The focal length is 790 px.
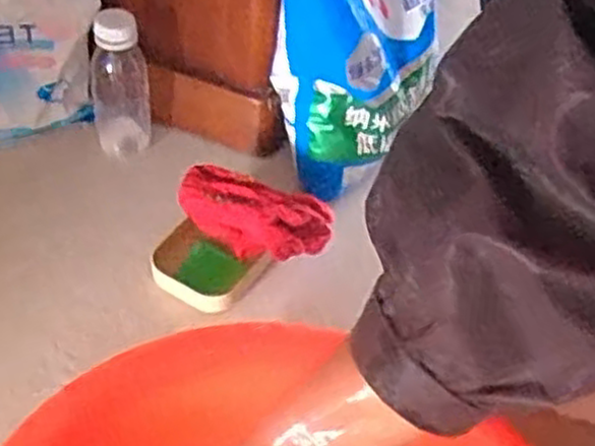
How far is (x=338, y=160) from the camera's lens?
775mm

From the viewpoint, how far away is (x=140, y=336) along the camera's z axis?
66.6 centimetres

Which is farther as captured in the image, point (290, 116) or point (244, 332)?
point (290, 116)

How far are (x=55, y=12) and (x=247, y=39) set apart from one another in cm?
19.4

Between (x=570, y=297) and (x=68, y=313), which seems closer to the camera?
(x=570, y=297)

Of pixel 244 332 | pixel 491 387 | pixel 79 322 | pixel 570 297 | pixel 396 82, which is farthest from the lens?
pixel 396 82

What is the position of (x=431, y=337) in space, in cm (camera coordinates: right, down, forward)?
(6.5, 5.6, 39.4)

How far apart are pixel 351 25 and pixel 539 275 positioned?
45.1 centimetres

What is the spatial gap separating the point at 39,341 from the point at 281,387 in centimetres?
24.8

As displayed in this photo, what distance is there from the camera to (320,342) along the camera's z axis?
0.53 metres

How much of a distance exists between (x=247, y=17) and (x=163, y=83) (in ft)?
0.34

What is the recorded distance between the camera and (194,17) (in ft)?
2.45

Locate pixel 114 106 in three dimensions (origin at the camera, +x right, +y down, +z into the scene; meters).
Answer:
(-0.184, -0.118, 0.784)

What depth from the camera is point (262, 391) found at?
1.746 ft

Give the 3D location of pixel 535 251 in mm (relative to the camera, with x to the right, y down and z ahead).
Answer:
(104, 12, 356)

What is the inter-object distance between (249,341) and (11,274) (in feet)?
1.01

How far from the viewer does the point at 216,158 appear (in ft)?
2.67

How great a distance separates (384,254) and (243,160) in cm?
43.5

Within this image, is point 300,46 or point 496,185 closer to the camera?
point 496,185

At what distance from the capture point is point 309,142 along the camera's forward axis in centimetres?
77.8

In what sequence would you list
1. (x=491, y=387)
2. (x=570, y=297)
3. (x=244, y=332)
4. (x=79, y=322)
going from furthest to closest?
(x=79, y=322) → (x=244, y=332) → (x=491, y=387) → (x=570, y=297)

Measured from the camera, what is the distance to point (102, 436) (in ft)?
1.62

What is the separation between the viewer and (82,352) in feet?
2.13
